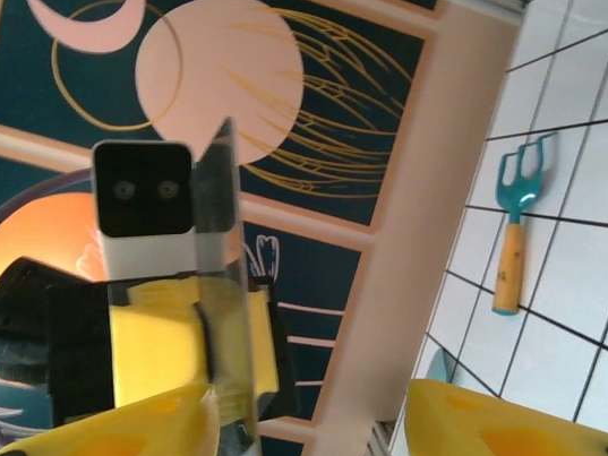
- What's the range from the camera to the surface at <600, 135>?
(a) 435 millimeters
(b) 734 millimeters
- (a) 435 millimeters
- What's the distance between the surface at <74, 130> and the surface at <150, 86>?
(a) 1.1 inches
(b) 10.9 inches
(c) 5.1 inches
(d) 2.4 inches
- (c) 5.1 inches
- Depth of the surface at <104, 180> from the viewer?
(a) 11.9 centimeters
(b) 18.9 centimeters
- (b) 18.9 centimeters
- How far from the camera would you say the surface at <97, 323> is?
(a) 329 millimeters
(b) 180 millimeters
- (b) 180 millimeters
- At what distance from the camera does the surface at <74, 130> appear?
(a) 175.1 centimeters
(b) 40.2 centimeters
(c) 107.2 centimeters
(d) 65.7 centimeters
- (d) 65.7 centimeters
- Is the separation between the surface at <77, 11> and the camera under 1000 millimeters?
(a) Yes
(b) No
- (a) Yes
